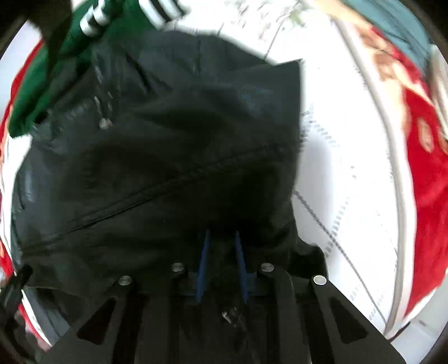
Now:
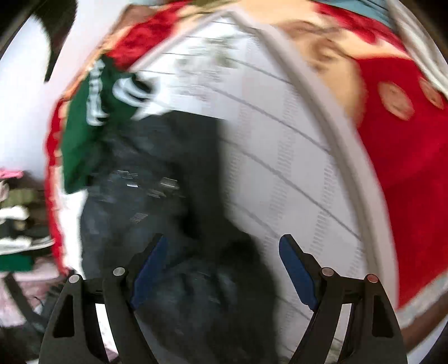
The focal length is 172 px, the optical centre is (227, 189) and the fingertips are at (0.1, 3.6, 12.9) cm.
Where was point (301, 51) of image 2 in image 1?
[371, 57]
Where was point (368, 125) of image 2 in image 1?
[411, 146]
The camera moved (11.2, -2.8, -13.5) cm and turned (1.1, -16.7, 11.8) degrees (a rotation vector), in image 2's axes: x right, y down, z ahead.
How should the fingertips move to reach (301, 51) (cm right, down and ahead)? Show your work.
Match in image 1: (371, 57)
Lens distortion: too large to triangulate
Depth ≈ 16.3 cm
Right of the camera ≈ 10.3 cm
Down from the camera ≈ -19.0 cm
Offset = (right, down, depth) - fingertips = (10.3, -19.0, 16.3) - (0.1, 3.6, 12.9) = (10.2, -22.6, 3.4) cm
Between the fingers? no
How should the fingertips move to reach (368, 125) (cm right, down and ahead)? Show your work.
Match in image 1: (411, 146)
Lens distortion: too large to triangulate
Depth ≈ 14.4 cm
Right of the camera ≈ 17.1 cm
Down from the camera ≈ -7.7 cm
Offset = (right, down, depth) - fingertips = (17.1, -7.7, 14.4) - (0.1, 3.6, 12.9) = (17.0, -11.3, 1.5) cm
Between the fingers? no
